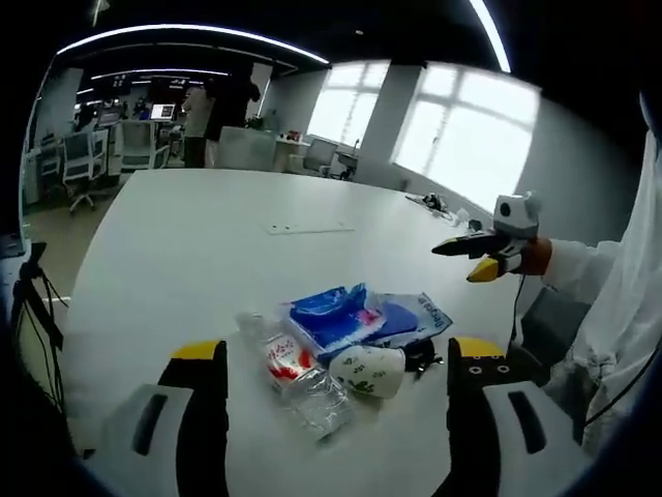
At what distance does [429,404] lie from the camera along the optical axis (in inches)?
9.00

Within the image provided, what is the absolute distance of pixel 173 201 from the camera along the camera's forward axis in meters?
0.483

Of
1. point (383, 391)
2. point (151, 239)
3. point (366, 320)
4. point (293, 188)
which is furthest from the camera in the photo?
point (293, 188)

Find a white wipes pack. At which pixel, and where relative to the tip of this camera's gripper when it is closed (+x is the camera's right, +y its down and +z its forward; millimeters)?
[419, 314], offset (151, 72, 239)

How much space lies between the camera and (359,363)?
0.212 m

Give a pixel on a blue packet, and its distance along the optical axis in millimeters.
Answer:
[336,314], 269 millimeters

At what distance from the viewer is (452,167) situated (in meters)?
2.285

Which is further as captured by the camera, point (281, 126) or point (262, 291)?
point (281, 126)

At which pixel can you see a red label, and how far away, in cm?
(293, 375), 18.1 cm

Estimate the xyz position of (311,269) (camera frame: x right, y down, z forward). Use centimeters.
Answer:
(-5.2, 4.6, 43.6)

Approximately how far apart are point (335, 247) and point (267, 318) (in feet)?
0.938

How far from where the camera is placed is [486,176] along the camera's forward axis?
6.469 feet

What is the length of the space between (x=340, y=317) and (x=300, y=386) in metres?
0.115

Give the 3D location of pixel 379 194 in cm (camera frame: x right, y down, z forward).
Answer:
(26.2, -33.5, 134.2)

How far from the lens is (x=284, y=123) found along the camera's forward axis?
16.227ft

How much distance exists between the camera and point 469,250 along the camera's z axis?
314 mm

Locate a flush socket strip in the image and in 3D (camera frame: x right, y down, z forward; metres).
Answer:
(308,227), at (-0.081, -0.054, 0.601)

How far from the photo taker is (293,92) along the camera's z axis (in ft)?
15.145

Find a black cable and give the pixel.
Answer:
(419, 357)

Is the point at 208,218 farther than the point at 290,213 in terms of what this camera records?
No

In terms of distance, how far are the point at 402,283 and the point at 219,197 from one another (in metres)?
0.580

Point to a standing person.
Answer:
(222, 114)

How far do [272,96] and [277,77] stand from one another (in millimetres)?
682
